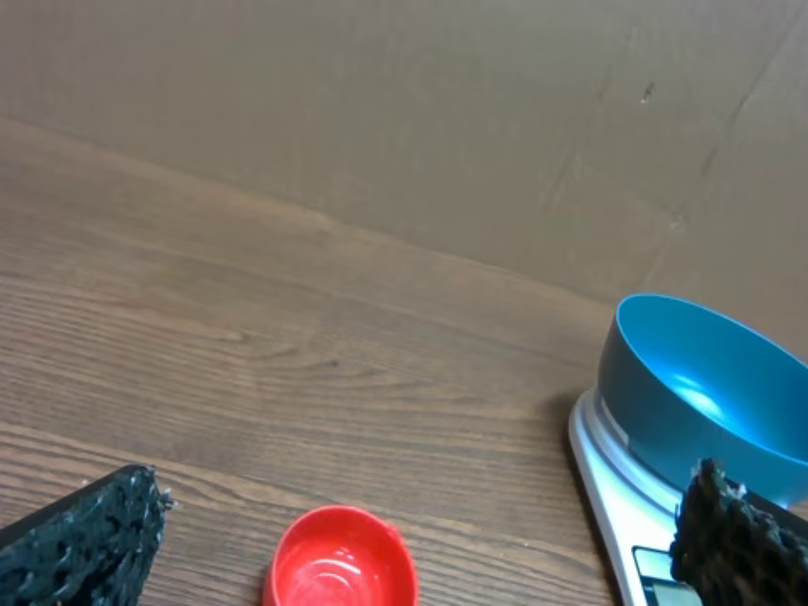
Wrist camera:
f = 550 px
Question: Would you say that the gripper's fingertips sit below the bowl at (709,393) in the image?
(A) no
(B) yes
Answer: B

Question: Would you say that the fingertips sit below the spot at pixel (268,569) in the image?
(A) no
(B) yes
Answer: A

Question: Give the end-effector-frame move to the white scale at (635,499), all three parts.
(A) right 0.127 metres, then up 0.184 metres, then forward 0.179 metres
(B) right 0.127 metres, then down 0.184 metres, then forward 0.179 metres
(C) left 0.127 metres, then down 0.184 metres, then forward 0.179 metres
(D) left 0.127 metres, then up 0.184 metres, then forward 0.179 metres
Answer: B

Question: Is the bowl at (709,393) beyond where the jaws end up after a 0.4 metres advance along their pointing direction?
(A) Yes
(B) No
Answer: B

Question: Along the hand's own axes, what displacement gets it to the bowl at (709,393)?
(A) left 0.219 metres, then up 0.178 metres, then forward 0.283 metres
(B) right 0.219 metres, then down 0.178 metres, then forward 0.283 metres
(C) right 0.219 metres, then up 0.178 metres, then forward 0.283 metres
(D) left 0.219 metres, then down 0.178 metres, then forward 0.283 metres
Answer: B

